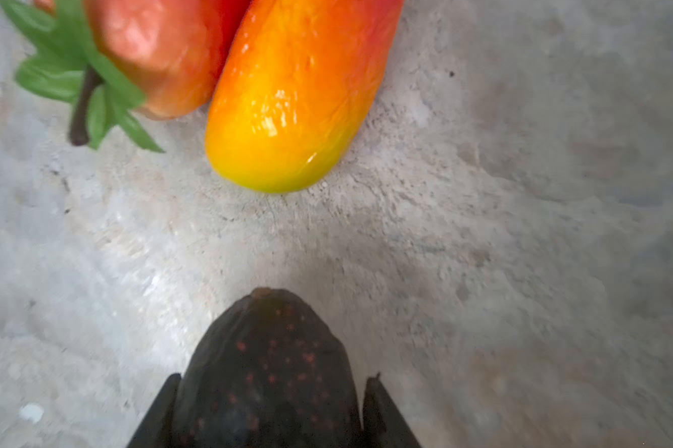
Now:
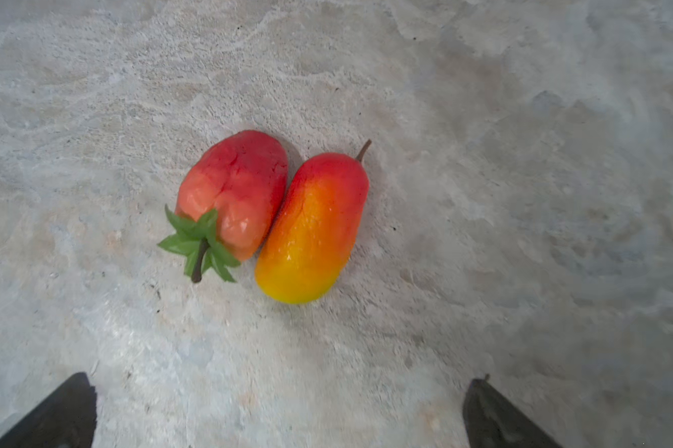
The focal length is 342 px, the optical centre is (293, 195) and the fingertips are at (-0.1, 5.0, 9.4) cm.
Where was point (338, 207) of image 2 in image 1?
out of view
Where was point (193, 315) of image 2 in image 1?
[121, 217]
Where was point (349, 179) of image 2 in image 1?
out of view
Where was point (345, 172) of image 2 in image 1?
out of view
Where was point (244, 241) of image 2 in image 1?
[159, 59]
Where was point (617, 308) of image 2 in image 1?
out of view
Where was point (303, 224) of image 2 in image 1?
[280, 26]
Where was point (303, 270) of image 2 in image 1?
[279, 118]
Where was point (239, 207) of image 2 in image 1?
out of view
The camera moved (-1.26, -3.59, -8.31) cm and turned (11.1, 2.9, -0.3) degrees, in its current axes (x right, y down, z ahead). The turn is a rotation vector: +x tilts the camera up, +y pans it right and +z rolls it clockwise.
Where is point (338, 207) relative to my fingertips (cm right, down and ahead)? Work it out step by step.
Match in image 1: out of view, so can't triangulate
Depth ~ 18.1 cm
Right of the camera = (x - centre x) * depth / focal length = (338 - 293) * 18.1 / 342 = 2.4 cm
Down from the camera = (y - centre y) * depth / focal length = (207 - 195) * 18.1 / 342 = 0.6 cm
From the fingertips = (right, down, depth) - fingertips = (2.4, 0.6, 18.1) - (-0.1, 5.0, 9.4) = (2.5, -4.4, 8.7) cm
Between the fingers? no
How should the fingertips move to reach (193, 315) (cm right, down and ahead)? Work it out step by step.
Match in image 1: (121, 217)
Lens distortion: small
Corrected for the turn = (121, 217) rotated by (-11.1, -2.9, 0.3) degrees = (92, 286)
Shift in x = 92 - 193 = -101 px
Pixels from centre = 92 - 293 = -201 px
Depth = (focal length * move right - pixels from centre * move ahead) / shift = (342 * (-1.26) - (-201) * (-8.31)) / (-101) = (-430.92 - 1670.31) / (-101) = -2101.23 / (-101) = 20.8 cm
Right of the camera ~ -6.1 cm
Down from the camera ~ 6.8 cm
From the fingertips = (right, down, depth) - fingertips = (-6.1, 6.8, 20.8) - (-0.1, 5.0, 9.4) = (-6.0, 1.8, 11.4) cm
Between the fingers? no
